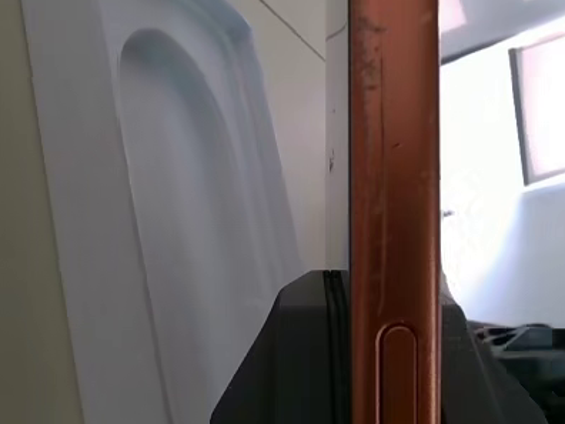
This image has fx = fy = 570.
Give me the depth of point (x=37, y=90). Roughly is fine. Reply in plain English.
About 15 cm from the camera.

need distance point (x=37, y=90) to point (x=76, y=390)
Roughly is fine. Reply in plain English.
Just about 8 cm.

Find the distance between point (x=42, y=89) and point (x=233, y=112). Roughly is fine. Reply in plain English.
About 12 cm apart.

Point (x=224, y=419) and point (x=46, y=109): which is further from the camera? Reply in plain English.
Point (x=46, y=109) is further away.

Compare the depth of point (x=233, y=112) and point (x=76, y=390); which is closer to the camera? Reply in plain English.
Point (x=76, y=390) is the nearer one.

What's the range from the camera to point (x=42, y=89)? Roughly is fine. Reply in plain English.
About 15 cm from the camera.

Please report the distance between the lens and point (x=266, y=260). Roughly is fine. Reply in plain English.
Estimated at 26 cm.

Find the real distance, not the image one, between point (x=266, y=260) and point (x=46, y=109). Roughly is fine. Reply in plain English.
Close to 13 cm.

